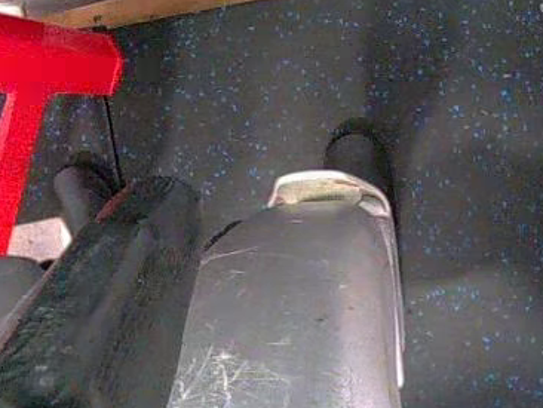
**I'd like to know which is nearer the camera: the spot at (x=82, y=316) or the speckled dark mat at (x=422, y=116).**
the spot at (x=82, y=316)

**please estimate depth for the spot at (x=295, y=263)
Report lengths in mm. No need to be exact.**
158 mm

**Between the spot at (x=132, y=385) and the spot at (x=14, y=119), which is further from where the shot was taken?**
the spot at (x=14, y=119)

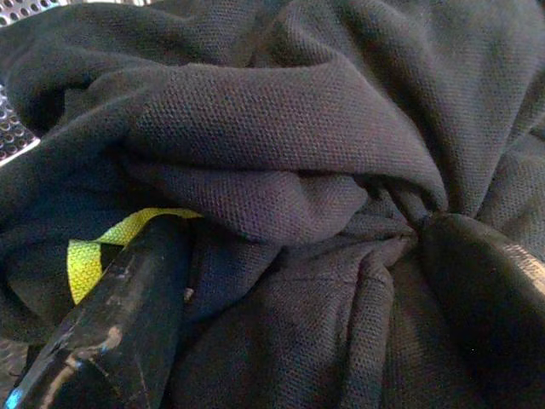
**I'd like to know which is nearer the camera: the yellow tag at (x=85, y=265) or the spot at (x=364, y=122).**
the spot at (x=364, y=122)

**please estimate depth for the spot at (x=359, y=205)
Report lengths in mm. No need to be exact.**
83 mm

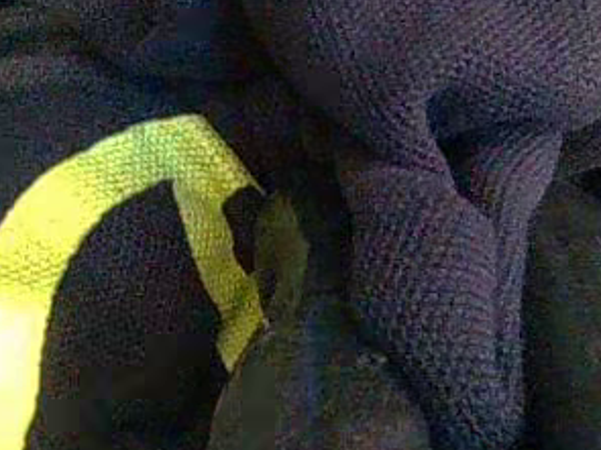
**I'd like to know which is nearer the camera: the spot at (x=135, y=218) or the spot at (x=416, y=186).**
the spot at (x=416, y=186)

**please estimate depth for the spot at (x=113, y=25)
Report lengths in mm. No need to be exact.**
96 mm

